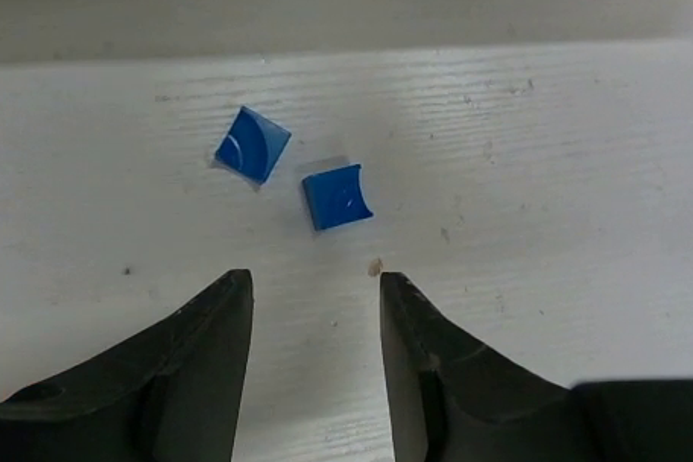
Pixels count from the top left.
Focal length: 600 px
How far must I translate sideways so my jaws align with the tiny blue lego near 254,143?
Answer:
Estimate: 2.0 centimeters to the left.
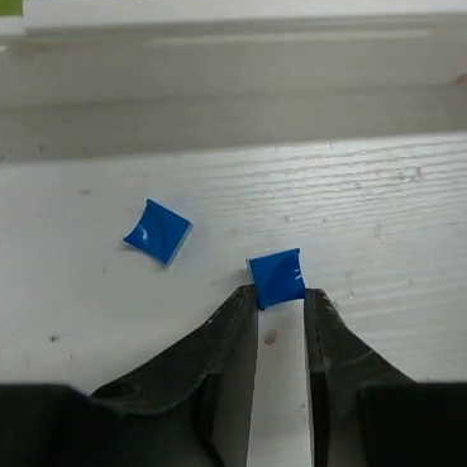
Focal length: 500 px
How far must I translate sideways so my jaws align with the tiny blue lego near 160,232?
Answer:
Estimate: 4.2 centimeters to the left.
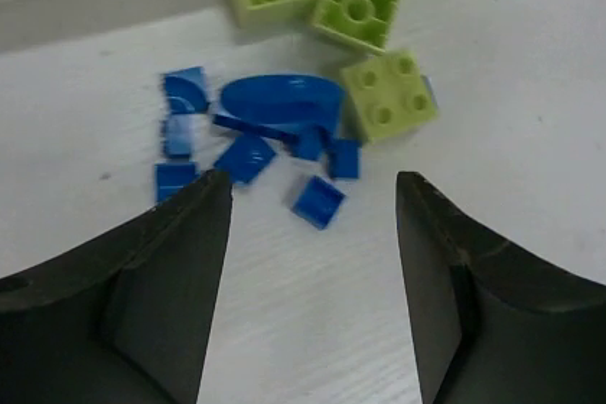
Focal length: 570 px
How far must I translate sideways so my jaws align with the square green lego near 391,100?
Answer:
Estimate: 2.6 centimeters to the right.
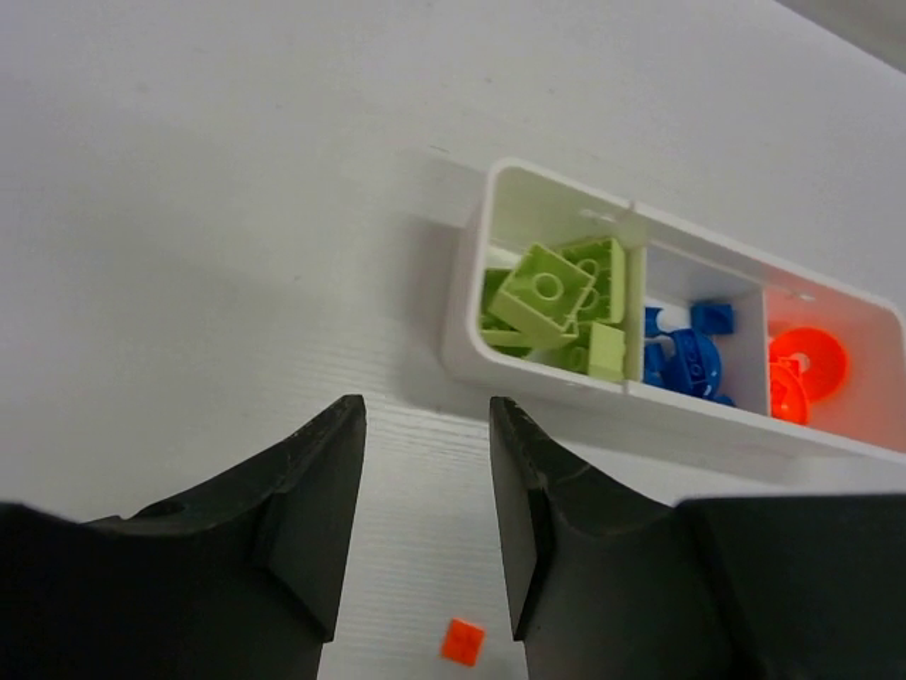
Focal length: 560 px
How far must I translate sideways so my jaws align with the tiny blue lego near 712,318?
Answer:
Estimate: 16.2 centimeters to the right.
